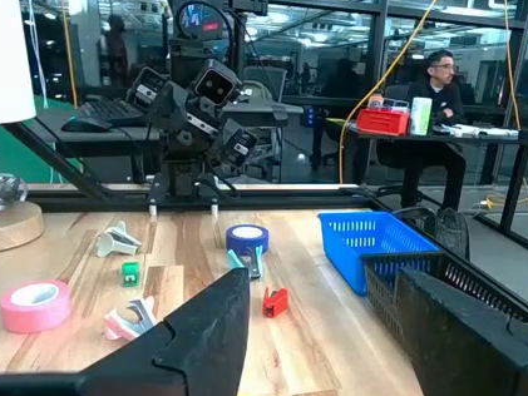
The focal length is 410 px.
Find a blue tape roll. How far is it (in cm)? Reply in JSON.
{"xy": [247, 236], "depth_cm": 58.4}
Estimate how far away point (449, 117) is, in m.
2.875
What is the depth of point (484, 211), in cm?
379.5
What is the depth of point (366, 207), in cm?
84.5
